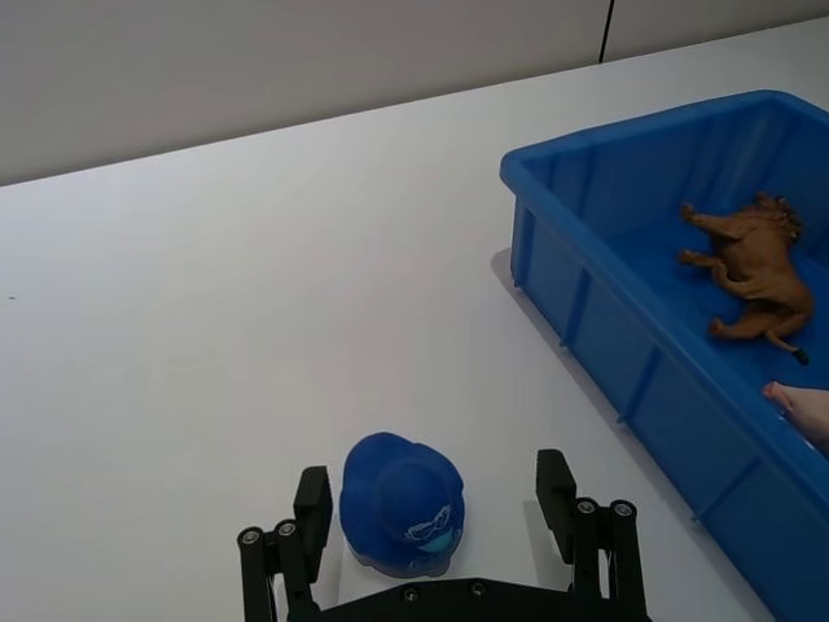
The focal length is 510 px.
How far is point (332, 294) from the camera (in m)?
0.284
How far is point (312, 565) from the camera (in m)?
0.153
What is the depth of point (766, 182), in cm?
29.4
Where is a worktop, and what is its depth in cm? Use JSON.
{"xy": [196, 324], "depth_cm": 27.0}
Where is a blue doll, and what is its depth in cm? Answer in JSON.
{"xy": [403, 504], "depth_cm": 15.4}
